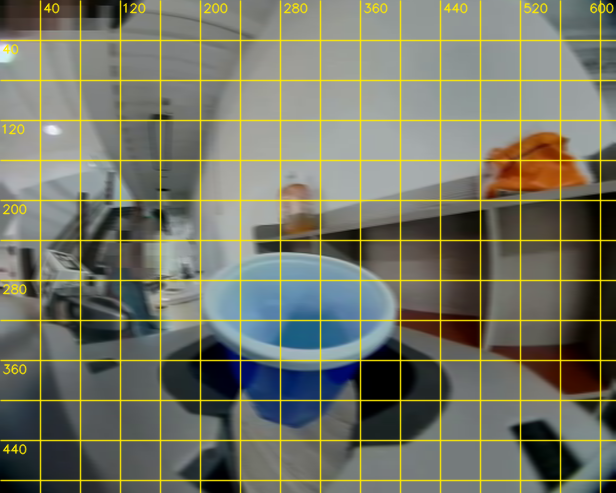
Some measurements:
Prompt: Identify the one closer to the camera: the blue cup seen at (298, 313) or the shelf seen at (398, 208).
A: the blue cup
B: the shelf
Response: A

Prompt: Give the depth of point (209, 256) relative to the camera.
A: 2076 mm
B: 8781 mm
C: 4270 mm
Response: A

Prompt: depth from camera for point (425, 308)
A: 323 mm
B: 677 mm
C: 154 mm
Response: A

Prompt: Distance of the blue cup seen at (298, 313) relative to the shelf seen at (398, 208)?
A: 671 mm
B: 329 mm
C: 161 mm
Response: B

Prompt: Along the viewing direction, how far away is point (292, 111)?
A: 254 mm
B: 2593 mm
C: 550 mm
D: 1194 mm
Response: C

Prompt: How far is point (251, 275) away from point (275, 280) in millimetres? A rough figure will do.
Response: 15 mm

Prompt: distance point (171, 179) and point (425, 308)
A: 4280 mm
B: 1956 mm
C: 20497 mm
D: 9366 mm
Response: A

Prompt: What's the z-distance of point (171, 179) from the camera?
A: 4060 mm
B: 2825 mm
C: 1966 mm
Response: B

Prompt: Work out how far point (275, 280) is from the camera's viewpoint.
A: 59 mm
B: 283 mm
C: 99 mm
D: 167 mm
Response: C

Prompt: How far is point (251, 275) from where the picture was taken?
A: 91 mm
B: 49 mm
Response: A

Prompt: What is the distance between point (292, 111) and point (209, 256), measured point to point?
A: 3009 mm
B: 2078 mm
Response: B

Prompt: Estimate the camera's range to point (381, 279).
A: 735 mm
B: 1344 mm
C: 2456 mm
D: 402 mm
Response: D

